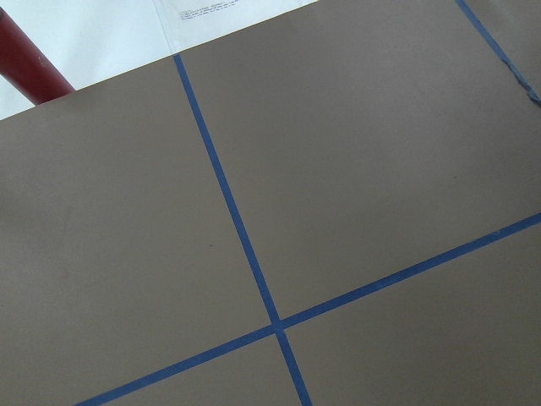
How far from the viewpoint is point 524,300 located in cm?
41.6

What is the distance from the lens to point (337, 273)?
44.2cm

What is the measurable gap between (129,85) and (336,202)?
33.2 cm

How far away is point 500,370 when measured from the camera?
1.300 feet

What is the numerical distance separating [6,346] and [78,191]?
0.195 meters

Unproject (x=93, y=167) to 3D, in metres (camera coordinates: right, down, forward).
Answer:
(-0.231, -0.049, 0.513)

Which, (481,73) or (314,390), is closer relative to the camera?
(314,390)

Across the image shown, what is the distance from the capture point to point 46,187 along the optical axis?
1.669ft

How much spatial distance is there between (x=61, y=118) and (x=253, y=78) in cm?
27.1

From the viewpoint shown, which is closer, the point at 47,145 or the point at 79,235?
the point at 79,235

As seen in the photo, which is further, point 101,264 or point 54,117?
point 54,117

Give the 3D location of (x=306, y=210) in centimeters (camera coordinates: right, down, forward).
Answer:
(4.2, 0.6, 47.0)

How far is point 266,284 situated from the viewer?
444 mm

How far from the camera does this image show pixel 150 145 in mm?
517

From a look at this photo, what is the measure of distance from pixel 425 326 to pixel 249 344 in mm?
188

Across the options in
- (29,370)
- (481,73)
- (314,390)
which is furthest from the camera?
(481,73)

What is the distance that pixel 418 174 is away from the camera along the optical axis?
0.473 m

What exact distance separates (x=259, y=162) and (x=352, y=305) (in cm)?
20.4

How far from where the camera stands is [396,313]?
0.423 m

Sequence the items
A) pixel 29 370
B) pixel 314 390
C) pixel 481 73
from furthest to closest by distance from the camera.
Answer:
pixel 481 73 → pixel 29 370 → pixel 314 390

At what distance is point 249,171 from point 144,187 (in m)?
0.134

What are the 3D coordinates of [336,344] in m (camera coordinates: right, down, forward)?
(0.069, 0.148, 0.418)

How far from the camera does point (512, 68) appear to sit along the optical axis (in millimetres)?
510
